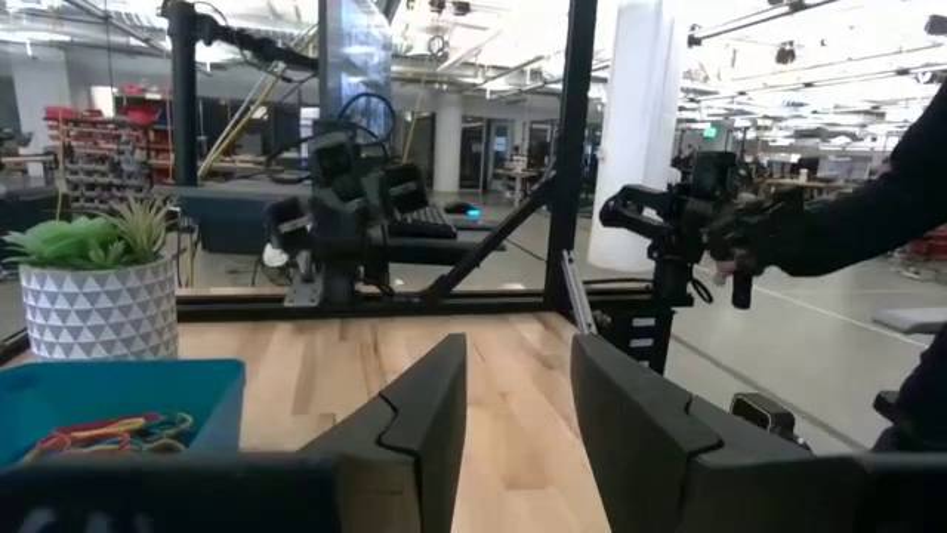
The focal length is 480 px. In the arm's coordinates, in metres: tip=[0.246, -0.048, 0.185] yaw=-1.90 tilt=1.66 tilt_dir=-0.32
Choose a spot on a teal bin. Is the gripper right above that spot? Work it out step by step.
Teal bin: at (56, 394)
Where the gripper would land: below the image
Error right in the image ≈ -0.306 m
Error up in the image ≈ 0.209 m
Image right, in the arm's axes = (cos(yaw), sin(yaw)) = (cos(-1.90), sin(-1.90)) = (-0.323, -0.946)
Image up, in the arm's axes = (-sin(yaw), cos(yaw)) = (0.946, -0.323)
Move = error right * image right + error up * image up = -0.306 * (-0.323, -0.946) + 0.209 * (0.946, -0.323) = (0.297, 0.222) m
Goal = tip + move = (0.246, -0.048) + (0.297, 0.222) = (0.543, 0.174) m
Distance to move = sqrt(0.297^2 + 0.222^2) = 0.371 m
Lined up (within 0.02 m)? 0.371 >= 0.02, so no
